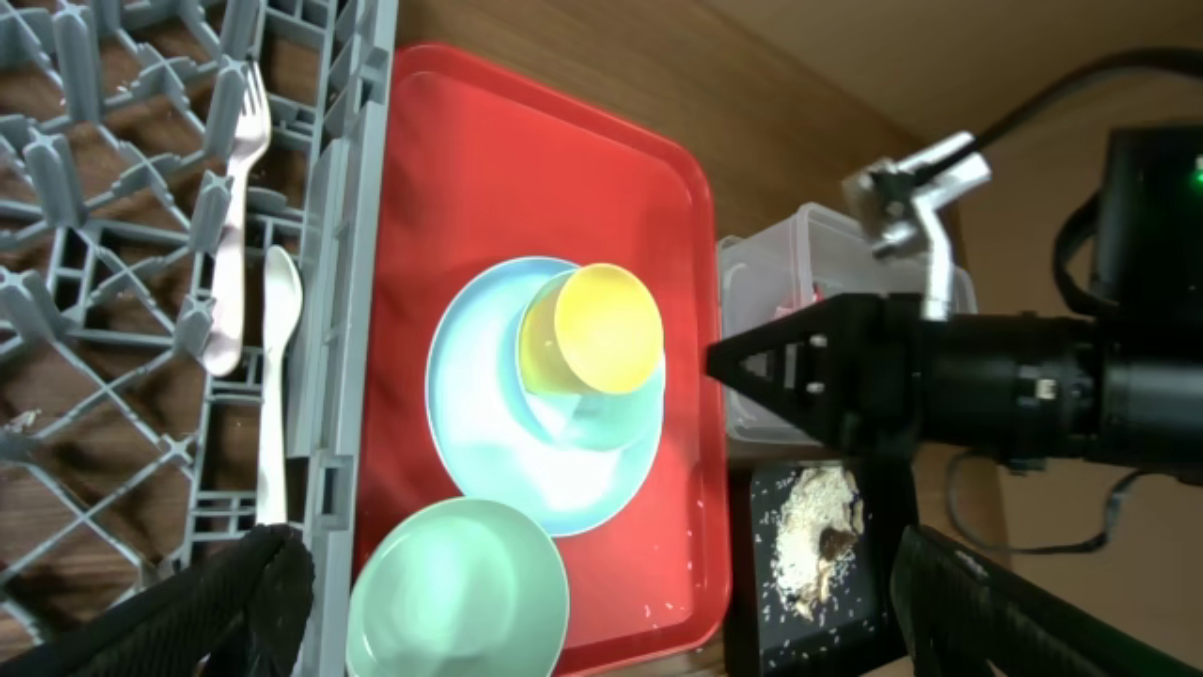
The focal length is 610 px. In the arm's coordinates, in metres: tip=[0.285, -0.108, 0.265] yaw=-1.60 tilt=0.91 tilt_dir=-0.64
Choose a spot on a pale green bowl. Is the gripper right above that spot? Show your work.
Pale green bowl: pixel (461, 585)
Spot straight below the gripper: (316, 516)
Error right in the image ~ 0.102 m
Error up in the image ~ -0.043 m
Image right, in the arm's axes = (cos(yaw), sin(yaw)) = (cos(-1.60), sin(-1.60)) = (-0.029, -1.000)
Image up, in the arm's axes = (-sin(yaw), cos(yaw)) = (1.000, -0.029)
Move = error right * image right + error up * image up = 0.102 * (-0.029, -1.000) + (-0.043) * (1.000, -0.029) = (-0.046, -0.101) m
Target = tip + move = (0.285, -0.108) + (-0.046, -0.101) = (0.239, -0.209) m
Length of the move = sqrt((-0.046)**2 + (-0.101)**2) = 0.111 m
Lined up (within 0.02 m)? 0.111 >= 0.02, so no
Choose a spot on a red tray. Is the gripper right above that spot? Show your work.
Red tray: pixel (523, 177)
Spot straight below the gripper: (316, 516)
Error right in the image ~ 0.132 m
Error up in the image ~ 0.232 m
Image right, in the arm's axes = (cos(yaw), sin(yaw)) = (cos(-1.60), sin(-1.60)) = (-0.029, -1.000)
Image up, in the arm's axes = (-sin(yaw), cos(yaw)) = (1.000, -0.029)
Move = error right * image right + error up * image up = 0.132 * (-0.029, -1.000) + 0.232 * (1.000, -0.029) = (0.228, -0.139) m
Target = tip + move = (0.285, -0.108) + (0.228, -0.139) = (0.513, -0.247) m
Length of the move = sqrt(0.228**2 + (-0.139)**2) = 0.267 m
Lined up (within 0.02 m)? 0.267 >= 0.02, so no
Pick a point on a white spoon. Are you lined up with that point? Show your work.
White spoon: pixel (282, 281)
Spot straight below the gripper: (316, 516)
Error right in the image ~ -0.016 m
Error up in the image ~ 0.113 m
Image right, in the arm's axes = (cos(yaw), sin(yaw)) = (cos(-1.60), sin(-1.60)) = (-0.029, -1.000)
Image up, in the arm's axes = (-sin(yaw), cos(yaw)) = (1.000, -0.029)
Move = error right * image right + error up * image up = -0.016 * (-0.029, -1.000) + 0.113 * (1.000, -0.029) = (0.113, 0.013) m
Target = tip + move = (0.285, -0.108) + (0.113, 0.013) = (0.398, -0.095) m
Length of the move = sqrt(0.113**2 + 0.013**2) = 0.114 m
Lined up (within 0.02 m)? 0.114 >= 0.02, so no
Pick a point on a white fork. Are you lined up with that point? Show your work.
White fork: pixel (252, 132)
Spot straight below the gripper: (316, 516)
Error right in the image ~ -0.040 m
Error up in the image ~ 0.182 m
Image right, in the arm's axes = (cos(yaw), sin(yaw)) = (cos(-1.60), sin(-1.60)) = (-0.029, -1.000)
Image up, in the arm's axes = (-sin(yaw), cos(yaw)) = (1.000, -0.029)
Move = error right * image right + error up * image up = -0.040 * (-0.029, -1.000) + 0.182 * (1.000, -0.029) = (0.183, 0.035) m
Target = tip + move = (0.285, -0.108) + (0.183, 0.035) = (0.468, -0.073) m
Length of the move = sqrt(0.183**2 + 0.035**2) = 0.186 m
Lined up (within 0.02 m)? 0.186 >= 0.02, so no
